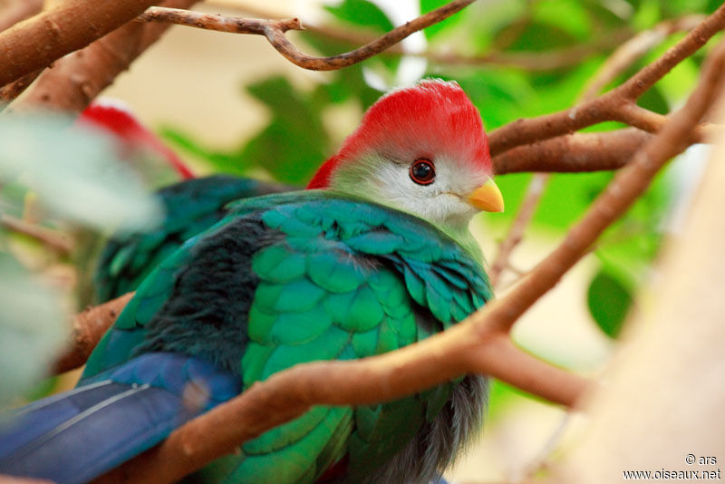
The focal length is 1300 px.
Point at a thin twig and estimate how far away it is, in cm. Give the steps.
Location: (589, 94)
Edges: (488, 274), (690, 15)
Apparent span = √((690 − 488)² + (274 − 15)²) = 328 px
Real span ≈ 13.6 cm
Distance = focal length × real span / apparent span = 1300 × 13.6 / 328 = 53.9 cm
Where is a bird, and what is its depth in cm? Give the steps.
Location: (172, 198)
Edges: (112, 298), (174, 151)
Apparent span = √((174 − 112)² + (298 − 151)²) = 160 px
Real span ≈ 7.1 cm
Distance = focal length × real span / apparent span = 1300 × 7.1 / 160 = 57.7 cm
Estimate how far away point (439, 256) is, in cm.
41.9
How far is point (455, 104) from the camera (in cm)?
46.8
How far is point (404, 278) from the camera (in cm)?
40.1
